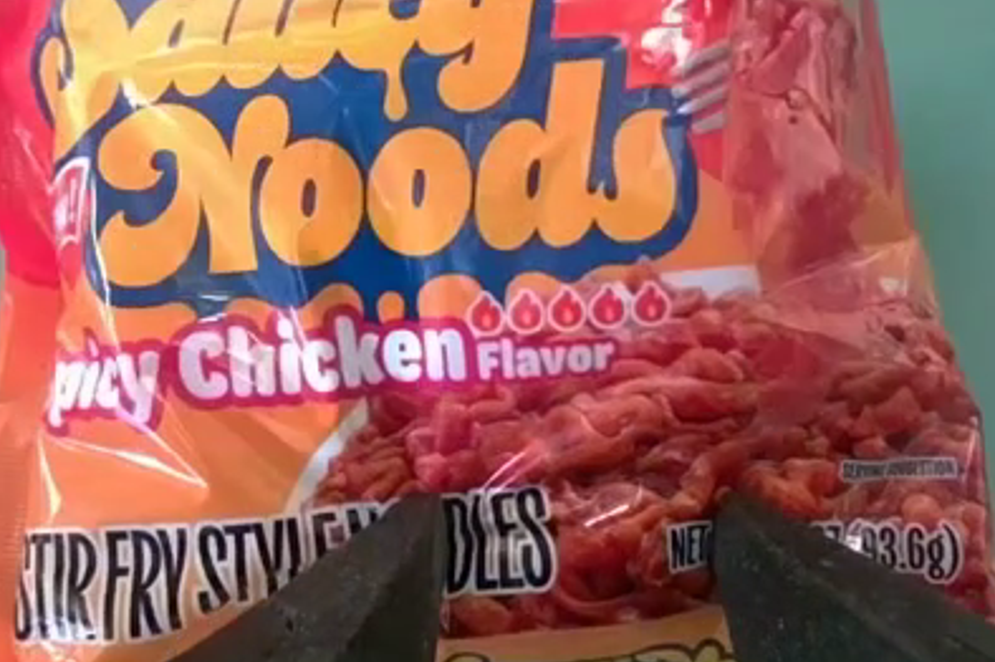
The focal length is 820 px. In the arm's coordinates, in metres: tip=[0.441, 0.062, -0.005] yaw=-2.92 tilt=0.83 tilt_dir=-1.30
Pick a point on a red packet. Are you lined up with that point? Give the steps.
Red packet: at (448, 306)
Where the gripper would land if it went straight down: (582, 532)
Gap right in the image ≈ -0.016 m
Gap up in the image ≈ 0.023 m
Image right, in the arm's axes = (cos(yaw), sin(yaw)) = (cos(-2.92), sin(-2.92)) = (-0.976, -0.220)
Image up, in the arm's axes = (-sin(yaw), cos(yaw)) = (0.220, -0.976)
Move = gap right * image right + gap up * image up = -0.016 * (-0.976, -0.220) + 0.023 * (0.220, -0.976) = (0.021, -0.019) m
New position = tip + move = (0.441, 0.062) + (0.021, -0.019) = (0.462, 0.043) m
Distance to move = sqrt(0.021^2 + (-0.019)^2) = 0.028 m
Lined up (within 0.02 m)? 0.028 >= 0.02, so no
